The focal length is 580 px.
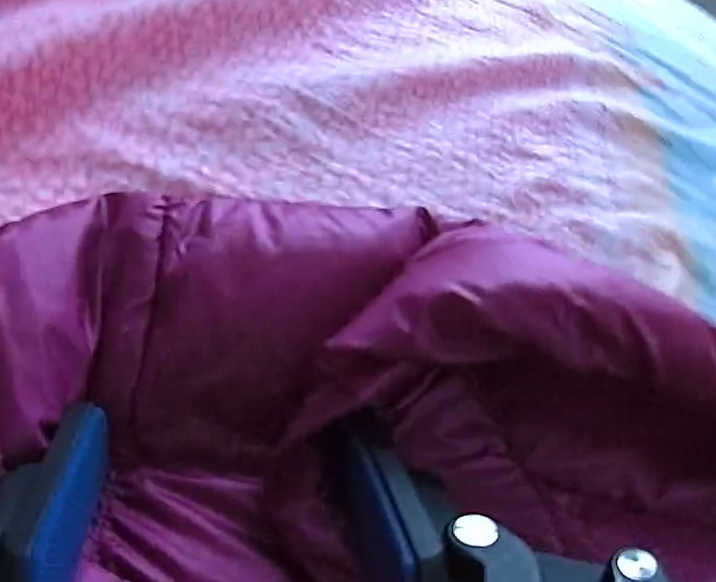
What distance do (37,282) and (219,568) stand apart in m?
0.064

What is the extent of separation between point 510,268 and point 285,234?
0.147ft

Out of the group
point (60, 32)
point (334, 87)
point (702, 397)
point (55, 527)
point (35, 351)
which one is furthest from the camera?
point (334, 87)

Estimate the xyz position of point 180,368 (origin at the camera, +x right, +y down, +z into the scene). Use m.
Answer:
(-0.033, 0.015, 0.104)

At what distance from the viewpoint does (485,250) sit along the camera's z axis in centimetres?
11.1

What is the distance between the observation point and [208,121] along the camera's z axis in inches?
6.52

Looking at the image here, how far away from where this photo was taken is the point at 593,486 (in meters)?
0.117

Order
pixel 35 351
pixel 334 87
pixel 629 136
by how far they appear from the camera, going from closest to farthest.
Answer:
pixel 35 351, pixel 334 87, pixel 629 136

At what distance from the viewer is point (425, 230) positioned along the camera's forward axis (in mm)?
124

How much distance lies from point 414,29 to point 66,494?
251mm

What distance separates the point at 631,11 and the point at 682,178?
0.370m

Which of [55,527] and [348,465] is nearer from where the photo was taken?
[55,527]

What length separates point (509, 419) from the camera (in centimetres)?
11.4

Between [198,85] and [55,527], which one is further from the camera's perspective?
[198,85]

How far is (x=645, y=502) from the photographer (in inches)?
4.70

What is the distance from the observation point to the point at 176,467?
0.105 metres

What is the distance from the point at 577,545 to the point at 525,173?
0.139 metres

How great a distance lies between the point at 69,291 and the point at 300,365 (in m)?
0.046

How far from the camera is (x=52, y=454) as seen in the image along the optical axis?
0.265 feet

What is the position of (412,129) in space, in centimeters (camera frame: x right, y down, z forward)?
(2.1, -5.7, 20.2)

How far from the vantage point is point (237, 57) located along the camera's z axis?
0.630 ft

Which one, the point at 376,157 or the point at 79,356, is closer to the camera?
the point at 79,356

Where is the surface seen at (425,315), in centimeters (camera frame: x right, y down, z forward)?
(1.2, 0.4, 10.0)
